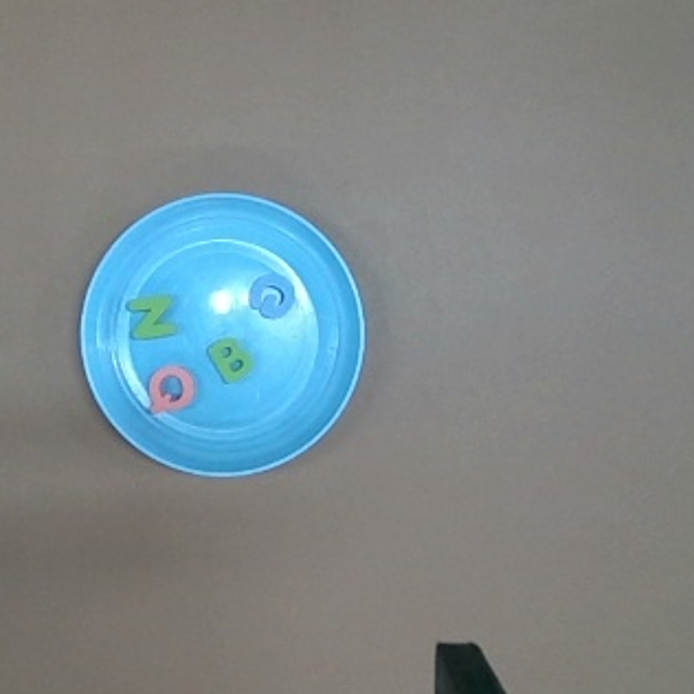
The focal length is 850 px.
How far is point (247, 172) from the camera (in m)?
0.618
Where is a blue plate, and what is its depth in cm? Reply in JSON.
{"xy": [284, 411], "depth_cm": 61.2}
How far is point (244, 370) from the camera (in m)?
0.613
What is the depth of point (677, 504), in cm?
62.3
